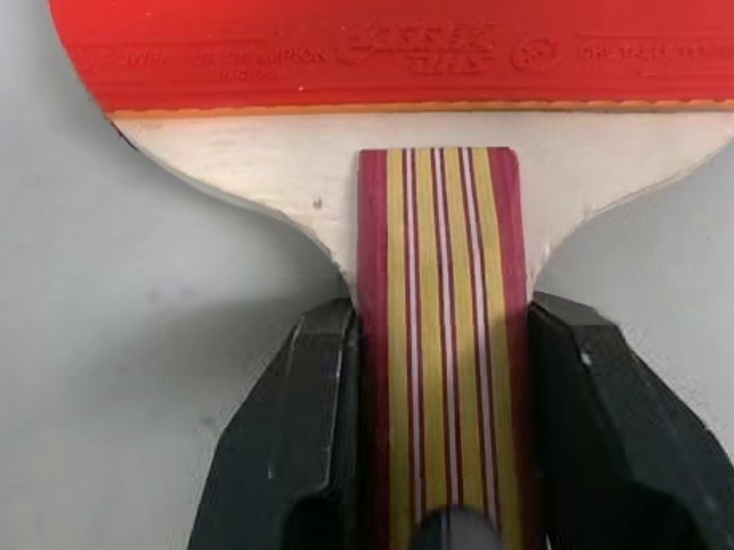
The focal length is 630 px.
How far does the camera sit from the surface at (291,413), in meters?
Somewhere near 0.066 m.
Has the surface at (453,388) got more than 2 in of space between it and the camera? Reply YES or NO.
YES
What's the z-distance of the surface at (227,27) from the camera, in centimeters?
The depth is 10.5 cm.
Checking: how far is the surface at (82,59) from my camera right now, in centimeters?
Maybe 10.4 cm.
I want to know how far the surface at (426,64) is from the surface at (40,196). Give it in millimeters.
Just about 75 mm.
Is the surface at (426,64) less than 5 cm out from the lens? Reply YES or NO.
NO
